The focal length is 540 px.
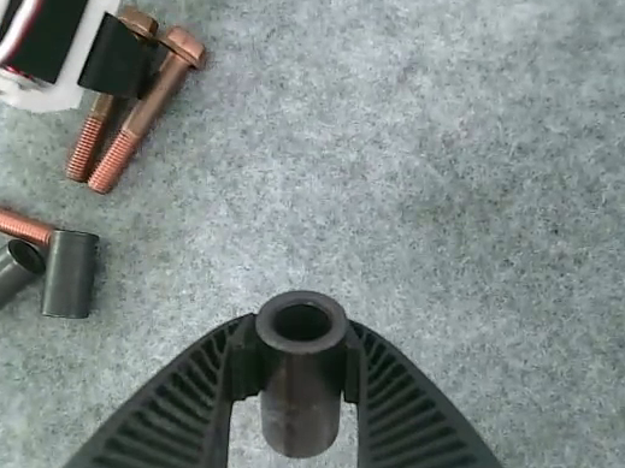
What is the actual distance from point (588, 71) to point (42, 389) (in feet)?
0.81

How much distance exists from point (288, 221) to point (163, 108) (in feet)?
0.24

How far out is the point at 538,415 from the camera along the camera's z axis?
18.6 cm

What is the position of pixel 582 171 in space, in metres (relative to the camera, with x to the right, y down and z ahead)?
(0.097, -0.023, 0.193)

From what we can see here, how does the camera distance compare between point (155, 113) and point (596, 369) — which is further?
point (155, 113)

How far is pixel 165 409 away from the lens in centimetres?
9.5

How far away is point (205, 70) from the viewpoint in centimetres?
23.1

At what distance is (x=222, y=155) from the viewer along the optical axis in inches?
8.85

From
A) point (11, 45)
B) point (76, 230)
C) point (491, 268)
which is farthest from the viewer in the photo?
point (76, 230)

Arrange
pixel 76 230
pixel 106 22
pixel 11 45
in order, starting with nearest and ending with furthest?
pixel 11 45, pixel 106 22, pixel 76 230

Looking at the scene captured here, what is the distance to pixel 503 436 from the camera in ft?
0.62

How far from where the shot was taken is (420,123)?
208mm

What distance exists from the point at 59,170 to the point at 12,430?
111 mm

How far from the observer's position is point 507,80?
0.666ft

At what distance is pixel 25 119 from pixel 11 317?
0.09 m

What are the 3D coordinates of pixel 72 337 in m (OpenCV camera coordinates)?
(-0.099, 0.043, 0.229)

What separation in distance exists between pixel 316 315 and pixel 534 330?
0.344ft

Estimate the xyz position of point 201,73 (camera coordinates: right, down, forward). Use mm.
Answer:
(-46, -67, 231)

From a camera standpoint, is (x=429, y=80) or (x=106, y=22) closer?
(x=106, y=22)

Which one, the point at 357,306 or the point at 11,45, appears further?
the point at 357,306

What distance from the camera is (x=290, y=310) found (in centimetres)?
12.1

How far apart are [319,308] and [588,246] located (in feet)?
0.39

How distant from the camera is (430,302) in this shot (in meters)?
0.20
